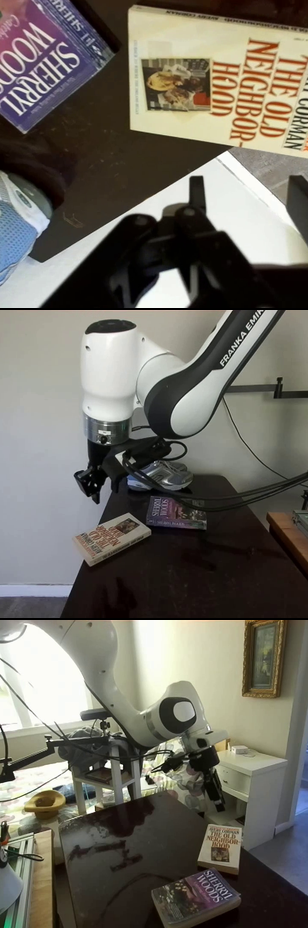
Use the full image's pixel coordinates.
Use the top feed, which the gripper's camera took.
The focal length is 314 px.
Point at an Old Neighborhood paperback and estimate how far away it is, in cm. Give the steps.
Pixel: (240, 89)
Edges: (233, 146), (251, 21)
Apparent size = sqrt((251 - 233)^2 + (146 - 21)^2) = 126 px
Physical size ≈ 10.8 cm
Depth = focal length * physical size / apparent size = 314 * 10.8 / 126 = 26.9 cm
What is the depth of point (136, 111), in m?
0.282
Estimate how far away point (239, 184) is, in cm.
136.4
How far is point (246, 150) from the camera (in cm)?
130.4
